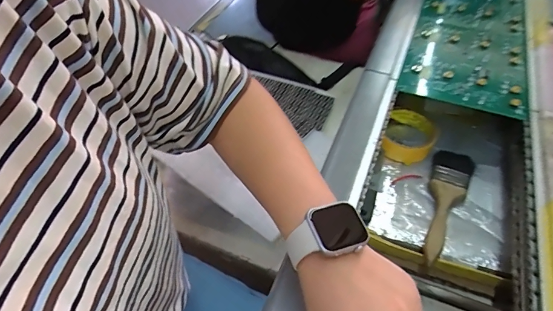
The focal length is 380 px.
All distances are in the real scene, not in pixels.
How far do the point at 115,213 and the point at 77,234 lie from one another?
2.9 centimetres

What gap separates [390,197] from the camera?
0.507 m

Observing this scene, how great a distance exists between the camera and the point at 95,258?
239 millimetres

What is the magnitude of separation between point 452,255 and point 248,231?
0.296 m

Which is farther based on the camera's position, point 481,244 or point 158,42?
point 481,244

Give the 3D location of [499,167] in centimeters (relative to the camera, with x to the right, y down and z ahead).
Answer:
(31.1, 1.7, 53.0)

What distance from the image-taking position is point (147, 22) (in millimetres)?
294

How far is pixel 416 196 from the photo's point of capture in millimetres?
502

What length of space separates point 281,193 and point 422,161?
294 millimetres

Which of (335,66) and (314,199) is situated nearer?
(314,199)

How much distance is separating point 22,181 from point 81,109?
2.39 inches

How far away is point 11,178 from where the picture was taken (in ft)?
0.674

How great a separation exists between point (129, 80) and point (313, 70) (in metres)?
0.611

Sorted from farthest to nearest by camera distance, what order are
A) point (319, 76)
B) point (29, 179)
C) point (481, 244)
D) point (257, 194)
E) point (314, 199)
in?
1. point (319, 76)
2. point (481, 244)
3. point (257, 194)
4. point (314, 199)
5. point (29, 179)

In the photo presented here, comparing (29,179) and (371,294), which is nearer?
(29,179)

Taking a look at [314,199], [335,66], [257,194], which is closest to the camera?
[314,199]

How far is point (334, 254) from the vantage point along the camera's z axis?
260 mm

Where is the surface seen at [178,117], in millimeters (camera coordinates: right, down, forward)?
(-90, -35, 348)

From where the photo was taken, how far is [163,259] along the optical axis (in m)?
0.330

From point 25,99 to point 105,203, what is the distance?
0.259 ft

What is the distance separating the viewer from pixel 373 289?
25.0 cm

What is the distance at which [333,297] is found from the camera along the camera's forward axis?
9.82 inches

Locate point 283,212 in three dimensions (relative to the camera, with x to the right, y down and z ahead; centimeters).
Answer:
(0.6, 4.7, 31.2)
